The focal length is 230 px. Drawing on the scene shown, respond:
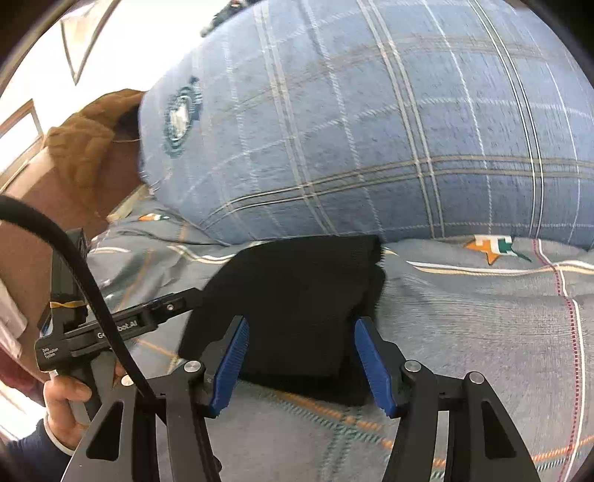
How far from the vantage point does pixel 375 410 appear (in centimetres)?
13.6

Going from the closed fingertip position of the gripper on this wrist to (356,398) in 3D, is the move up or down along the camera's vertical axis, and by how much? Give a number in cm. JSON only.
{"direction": "down", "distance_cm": 5.9}

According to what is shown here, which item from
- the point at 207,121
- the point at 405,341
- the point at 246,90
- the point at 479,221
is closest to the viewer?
the point at 405,341

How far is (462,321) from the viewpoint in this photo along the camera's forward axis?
157 mm

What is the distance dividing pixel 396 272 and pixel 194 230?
0.40 m

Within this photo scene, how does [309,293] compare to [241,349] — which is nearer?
[241,349]

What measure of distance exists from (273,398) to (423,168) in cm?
28.3

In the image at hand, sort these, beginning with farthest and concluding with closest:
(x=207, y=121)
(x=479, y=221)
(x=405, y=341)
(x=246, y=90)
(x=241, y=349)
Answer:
(x=207, y=121) > (x=246, y=90) > (x=479, y=221) > (x=405, y=341) > (x=241, y=349)

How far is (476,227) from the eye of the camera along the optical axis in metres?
0.23

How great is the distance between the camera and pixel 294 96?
24.4 centimetres

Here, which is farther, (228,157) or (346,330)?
(228,157)

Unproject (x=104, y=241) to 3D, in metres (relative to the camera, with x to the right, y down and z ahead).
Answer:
(-0.461, -0.048, 0.399)

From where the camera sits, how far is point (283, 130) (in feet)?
0.90

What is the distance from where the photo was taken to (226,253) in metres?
0.42

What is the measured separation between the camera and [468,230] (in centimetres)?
23.6

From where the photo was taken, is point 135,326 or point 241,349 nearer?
point 241,349

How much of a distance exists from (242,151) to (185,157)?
15.6 cm

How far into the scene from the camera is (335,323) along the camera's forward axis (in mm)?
138

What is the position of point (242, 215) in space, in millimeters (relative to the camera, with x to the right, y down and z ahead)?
(-96, -81, 381)

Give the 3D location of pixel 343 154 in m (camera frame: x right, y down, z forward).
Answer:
(0.056, -0.132, 0.256)

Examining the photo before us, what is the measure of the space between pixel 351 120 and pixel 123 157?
656mm

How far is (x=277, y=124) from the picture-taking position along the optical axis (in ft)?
0.90

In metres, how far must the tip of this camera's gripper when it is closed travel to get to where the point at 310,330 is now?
0.02

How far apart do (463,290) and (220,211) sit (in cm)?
39.2

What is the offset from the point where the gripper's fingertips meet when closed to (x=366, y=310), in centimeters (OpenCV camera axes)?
(4.4, -0.4, 1.6)

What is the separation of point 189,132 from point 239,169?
0.498 feet

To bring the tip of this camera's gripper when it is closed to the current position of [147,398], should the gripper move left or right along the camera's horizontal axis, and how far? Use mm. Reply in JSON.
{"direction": "left", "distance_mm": 52}
